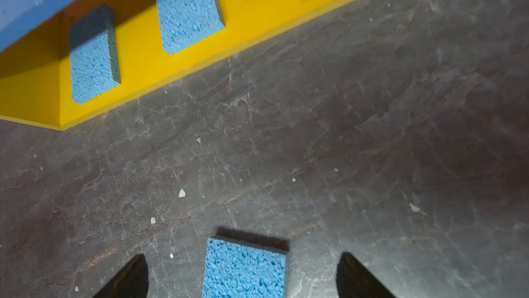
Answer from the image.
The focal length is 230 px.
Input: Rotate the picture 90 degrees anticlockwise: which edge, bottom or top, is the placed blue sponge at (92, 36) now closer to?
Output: bottom
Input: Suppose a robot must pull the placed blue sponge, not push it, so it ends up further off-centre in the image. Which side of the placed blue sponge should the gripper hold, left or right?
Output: left
